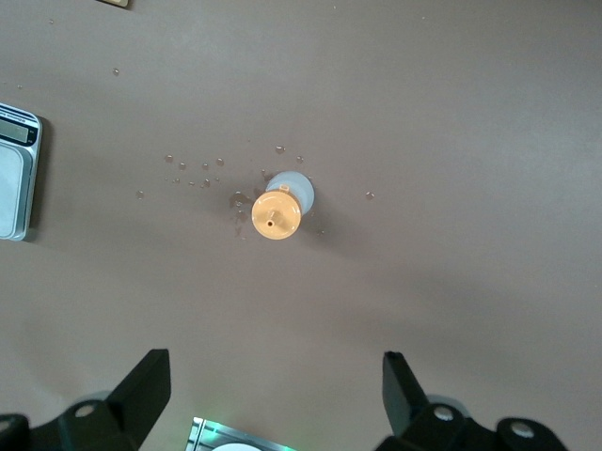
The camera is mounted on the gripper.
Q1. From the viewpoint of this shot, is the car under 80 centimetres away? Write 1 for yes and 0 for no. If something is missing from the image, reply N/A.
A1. N/A

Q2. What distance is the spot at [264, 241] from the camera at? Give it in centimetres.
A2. 56 centimetres.

